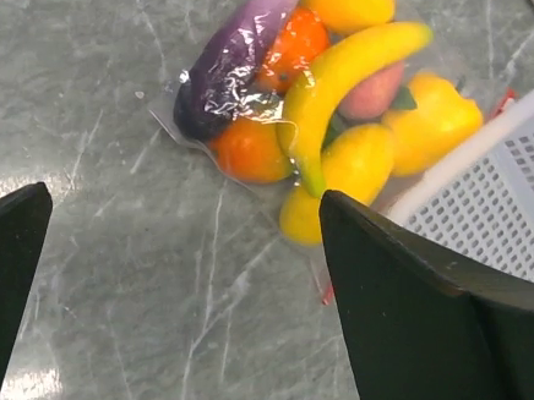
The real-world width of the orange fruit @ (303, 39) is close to 3 centimetres.
